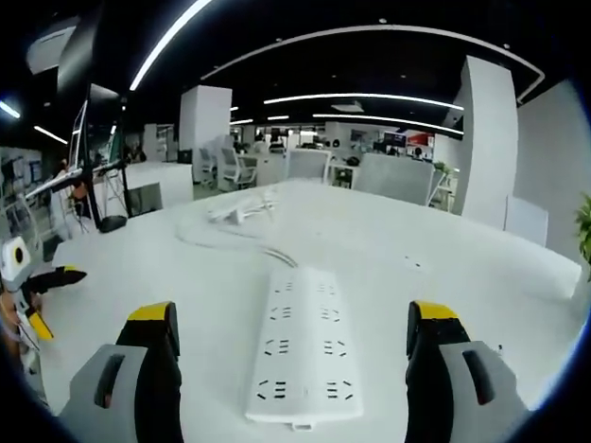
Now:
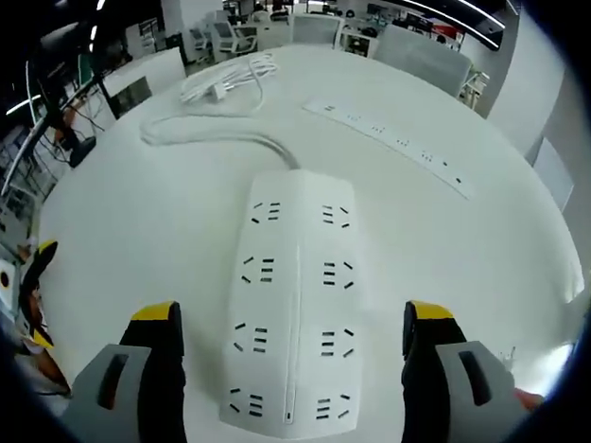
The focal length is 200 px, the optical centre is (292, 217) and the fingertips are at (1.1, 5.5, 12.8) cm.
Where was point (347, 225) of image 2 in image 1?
[333, 293]
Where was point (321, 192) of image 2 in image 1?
[317, 278]
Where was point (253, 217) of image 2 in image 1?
[276, 289]
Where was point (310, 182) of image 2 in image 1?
[310, 272]
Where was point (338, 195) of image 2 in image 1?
[327, 279]
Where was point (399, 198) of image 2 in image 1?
[370, 282]
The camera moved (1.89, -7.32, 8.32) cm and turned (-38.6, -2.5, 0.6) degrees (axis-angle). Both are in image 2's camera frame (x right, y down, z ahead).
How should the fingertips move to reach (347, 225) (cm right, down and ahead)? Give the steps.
In image 1: (333, 293)
Lens distortion: too large to triangulate
Estimated depth ≈ 14.2 cm
Right of the camera = (x − centre x) × depth ÷ focal length = (347 − 292) × 14.2 ÷ 200 = 3.9 cm
Down from the camera = (y − centre y) × depth ÷ focal length = (225 − 217) × 14.2 ÷ 200 = 0.6 cm
From the fingertips = (right, down, depth) − fingertips = (3.9, 0.6, 14.2) − (1.1, 5.5, 12.8) = (2.8, -4.9, 1.4) cm
Between the fingers? no
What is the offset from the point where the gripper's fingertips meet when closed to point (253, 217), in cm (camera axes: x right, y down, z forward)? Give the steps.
In image 1: (276, 289)
Lens distortion: too large to triangulate
Estimated depth ≈ 13.9 cm
Right of the camera = (x − centre x) × depth ÷ focal length = (253 − 292) × 13.9 ÷ 200 = -2.7 cm
Down from the camera = (y − centre y) × depth ÷ focal length = (217 − 217) × 13.9 ÷ 200 = 0.0 cm
From the fingertips = (right, down, depth) − fingertips = (-2.7, 0.0, 13.9) − (1.1, 5.5, 12.8) = (-3.8, -5.5, 1.1) cm
Between the fingers? no
